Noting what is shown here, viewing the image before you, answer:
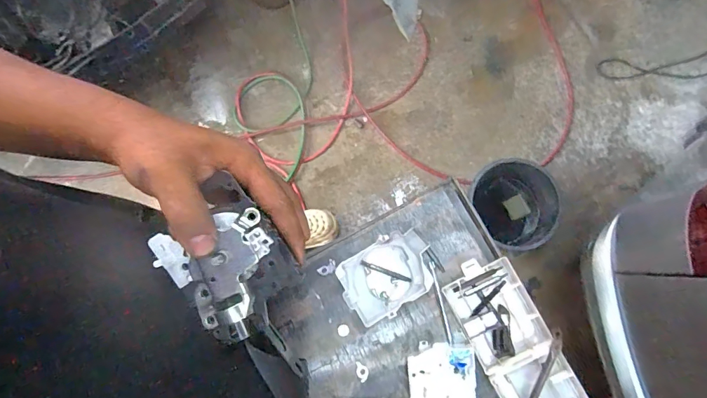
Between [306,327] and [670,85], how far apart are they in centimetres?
158.7

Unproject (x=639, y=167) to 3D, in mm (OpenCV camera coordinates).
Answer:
(946, -106, 1368)

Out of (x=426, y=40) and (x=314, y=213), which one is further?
(x=426, y=40)

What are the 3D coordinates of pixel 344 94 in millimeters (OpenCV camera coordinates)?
(-31, -369, 1464)

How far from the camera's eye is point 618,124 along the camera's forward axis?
1.41m

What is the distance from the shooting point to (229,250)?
0.28 metres

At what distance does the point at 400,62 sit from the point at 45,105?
53.43 inches

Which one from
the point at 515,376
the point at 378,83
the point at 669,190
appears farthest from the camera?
the point at 378,83

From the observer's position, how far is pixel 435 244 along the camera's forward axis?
514mm

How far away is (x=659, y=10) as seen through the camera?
1.41 m

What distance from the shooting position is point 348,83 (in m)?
1.48

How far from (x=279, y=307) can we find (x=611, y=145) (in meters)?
1.35

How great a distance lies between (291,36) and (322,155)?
463 mm

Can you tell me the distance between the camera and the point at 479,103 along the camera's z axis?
144.8 cm

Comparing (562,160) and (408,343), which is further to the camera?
(562,160)

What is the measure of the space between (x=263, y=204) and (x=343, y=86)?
1.24m

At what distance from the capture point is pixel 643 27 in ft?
4.55

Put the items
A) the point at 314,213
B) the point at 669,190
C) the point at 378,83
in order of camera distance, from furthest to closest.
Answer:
the point at 378,83, the point at 314,213, the point at 669,190

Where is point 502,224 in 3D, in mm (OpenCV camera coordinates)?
(462, 79, 1282)

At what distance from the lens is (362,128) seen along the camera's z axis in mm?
1431

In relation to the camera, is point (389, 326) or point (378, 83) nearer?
point (389, 326)

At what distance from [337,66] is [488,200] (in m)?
0.72

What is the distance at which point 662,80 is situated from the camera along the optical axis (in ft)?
4.73
